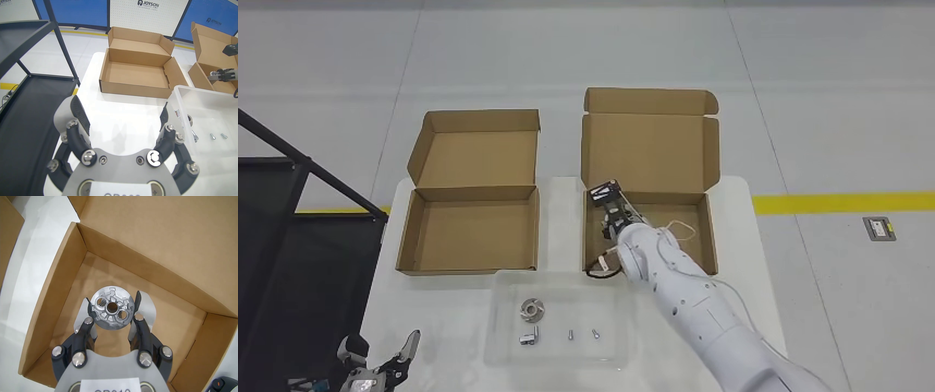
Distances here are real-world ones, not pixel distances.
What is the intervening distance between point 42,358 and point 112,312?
0.156 m

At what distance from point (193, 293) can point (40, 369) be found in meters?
0.280

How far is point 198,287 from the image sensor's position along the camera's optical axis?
0.404 ft

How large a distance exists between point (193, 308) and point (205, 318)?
51 millimetres

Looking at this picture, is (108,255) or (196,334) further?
(196,334)

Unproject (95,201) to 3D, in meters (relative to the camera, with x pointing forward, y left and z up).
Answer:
(0.087, 0.022, 0.098)

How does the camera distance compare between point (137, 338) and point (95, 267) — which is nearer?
point (137, 338)

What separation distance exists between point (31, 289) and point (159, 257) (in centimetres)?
22.0

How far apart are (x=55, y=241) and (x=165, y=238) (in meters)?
0.181

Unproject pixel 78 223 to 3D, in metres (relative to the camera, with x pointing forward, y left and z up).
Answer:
(0.091, 0.040, 0.075)

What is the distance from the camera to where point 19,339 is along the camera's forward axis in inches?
6.47

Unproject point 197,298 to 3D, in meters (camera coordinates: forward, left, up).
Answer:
(0.161, -0.155, -0.010)

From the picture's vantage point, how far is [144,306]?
0.096m

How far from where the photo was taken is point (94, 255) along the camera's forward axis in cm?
16.4

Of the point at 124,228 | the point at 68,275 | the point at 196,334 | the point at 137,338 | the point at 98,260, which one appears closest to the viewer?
the point at 137,338

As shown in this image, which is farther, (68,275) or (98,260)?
(98,260)

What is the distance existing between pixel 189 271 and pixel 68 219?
221mm

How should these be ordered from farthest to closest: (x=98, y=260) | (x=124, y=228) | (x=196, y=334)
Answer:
(x=196, y=334) > (x=98, y=260) > (x=124, y=228)

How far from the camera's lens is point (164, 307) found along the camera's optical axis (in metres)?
0.193

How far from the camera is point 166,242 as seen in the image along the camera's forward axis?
0.335 feet

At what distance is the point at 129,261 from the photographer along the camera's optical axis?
13.3 cm

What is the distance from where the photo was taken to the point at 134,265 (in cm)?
14.0

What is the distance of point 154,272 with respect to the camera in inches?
5.41
